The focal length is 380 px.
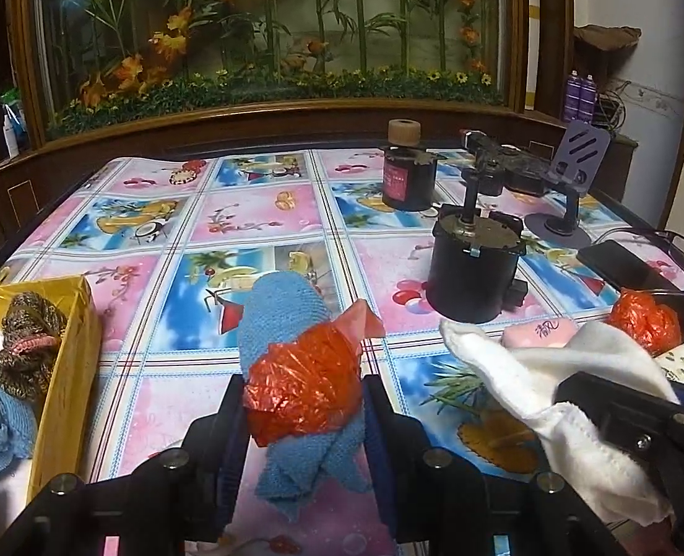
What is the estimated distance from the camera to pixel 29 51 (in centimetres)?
82.3

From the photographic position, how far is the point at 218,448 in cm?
8.0

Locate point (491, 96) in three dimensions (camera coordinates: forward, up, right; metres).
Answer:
(1.268, 0.691, 0.586)

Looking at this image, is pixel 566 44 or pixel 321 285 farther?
pixel 566 44

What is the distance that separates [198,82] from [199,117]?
0.535ft

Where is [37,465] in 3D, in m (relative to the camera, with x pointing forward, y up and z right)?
(0.102, -0.075, -0.120)

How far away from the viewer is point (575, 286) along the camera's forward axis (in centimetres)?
28.8

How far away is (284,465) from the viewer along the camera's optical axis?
0.091 metres

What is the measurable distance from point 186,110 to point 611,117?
171.6 cm

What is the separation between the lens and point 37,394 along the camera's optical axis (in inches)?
5.70

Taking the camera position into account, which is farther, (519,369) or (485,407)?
(485,407)

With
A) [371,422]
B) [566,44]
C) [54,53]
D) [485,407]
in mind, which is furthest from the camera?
[566,44]

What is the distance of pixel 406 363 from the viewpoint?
21.9 centimetres

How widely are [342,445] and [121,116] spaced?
4.541 ft

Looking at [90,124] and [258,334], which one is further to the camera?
[90,124]

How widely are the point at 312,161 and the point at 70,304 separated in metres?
0.403

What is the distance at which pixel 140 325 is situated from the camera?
240mm

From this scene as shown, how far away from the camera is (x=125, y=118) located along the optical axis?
1085 mm

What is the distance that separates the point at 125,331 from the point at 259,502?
158 millimetres

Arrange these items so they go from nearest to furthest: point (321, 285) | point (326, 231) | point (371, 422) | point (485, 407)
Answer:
point (371, 422)
point (485, 407)
point (321, 285)
point (326, 231)

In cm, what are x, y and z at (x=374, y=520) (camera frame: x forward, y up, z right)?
(14.0, -10.4, 1.6)

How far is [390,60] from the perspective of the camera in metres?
1.213

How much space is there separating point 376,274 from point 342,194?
16.9cm
